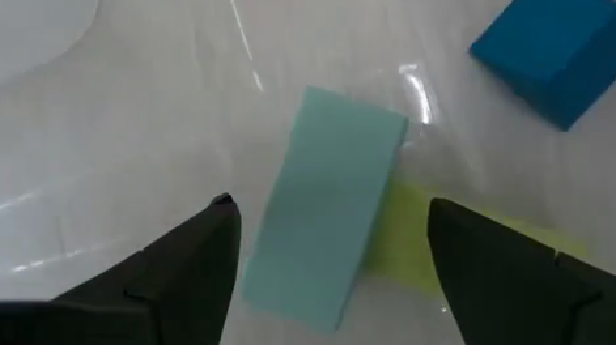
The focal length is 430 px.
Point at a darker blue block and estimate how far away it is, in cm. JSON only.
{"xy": [553, 49], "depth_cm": 11.8}
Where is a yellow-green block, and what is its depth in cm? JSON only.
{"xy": [404, 241], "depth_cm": 12.5}
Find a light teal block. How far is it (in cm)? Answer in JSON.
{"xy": [321, 222], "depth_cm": 10.6}
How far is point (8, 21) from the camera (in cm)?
15.2
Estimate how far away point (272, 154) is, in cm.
14.0
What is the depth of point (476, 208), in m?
0.133
